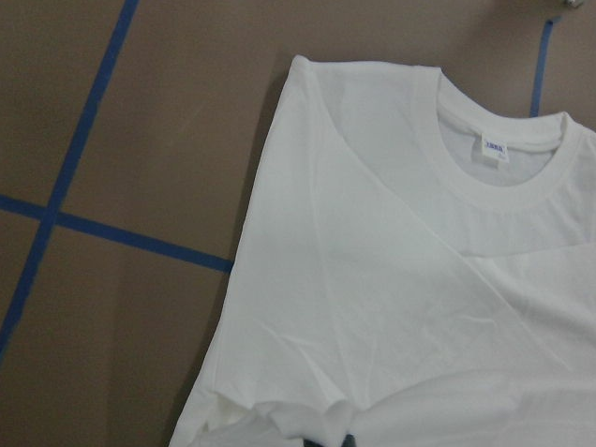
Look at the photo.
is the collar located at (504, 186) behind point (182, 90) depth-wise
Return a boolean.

true

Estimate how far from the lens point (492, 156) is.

42.4 centimetres

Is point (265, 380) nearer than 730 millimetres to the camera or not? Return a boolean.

true

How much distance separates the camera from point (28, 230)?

31.7 centimetres

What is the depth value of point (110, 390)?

31.4 centimetres

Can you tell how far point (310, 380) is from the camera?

34.3 centimetres

